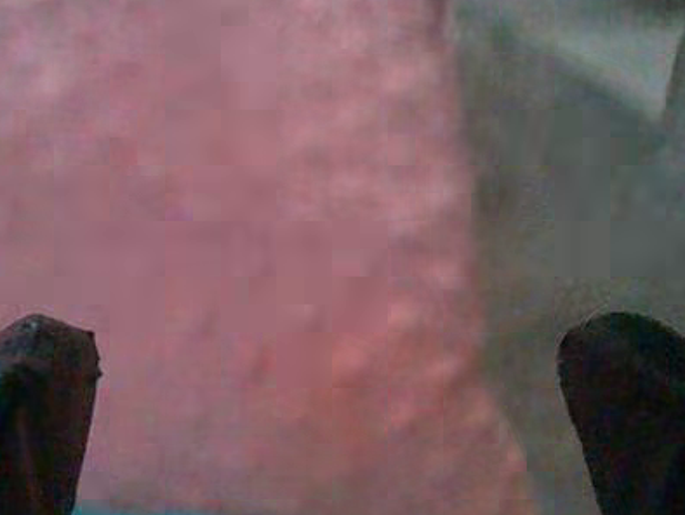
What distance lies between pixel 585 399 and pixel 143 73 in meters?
0.156

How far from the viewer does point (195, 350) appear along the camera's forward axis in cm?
18.0

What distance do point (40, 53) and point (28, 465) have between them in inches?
6.59

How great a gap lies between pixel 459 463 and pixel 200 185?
0.103m

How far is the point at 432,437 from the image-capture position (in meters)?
0.186

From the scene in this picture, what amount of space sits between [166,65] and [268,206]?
53mm

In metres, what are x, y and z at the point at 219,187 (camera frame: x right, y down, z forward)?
(-0.034, -0.019, 0.194)

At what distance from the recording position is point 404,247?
194 millimetres

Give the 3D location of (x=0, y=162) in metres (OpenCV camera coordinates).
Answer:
(-0.098, -0.027, 0.194)

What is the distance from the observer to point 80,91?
201mm

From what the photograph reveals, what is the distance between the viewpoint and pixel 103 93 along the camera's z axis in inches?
7.90

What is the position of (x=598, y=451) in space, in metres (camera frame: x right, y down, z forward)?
(0.033, 0.026, 0.094)

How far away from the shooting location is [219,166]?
0.644 feet

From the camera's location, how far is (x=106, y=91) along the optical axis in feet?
0.659

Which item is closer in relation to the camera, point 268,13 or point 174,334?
point 174,334

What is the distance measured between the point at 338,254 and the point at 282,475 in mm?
61

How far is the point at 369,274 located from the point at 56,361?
11.8 centimetres

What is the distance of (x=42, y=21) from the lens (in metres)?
0.208

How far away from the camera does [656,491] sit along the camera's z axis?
0.264ft
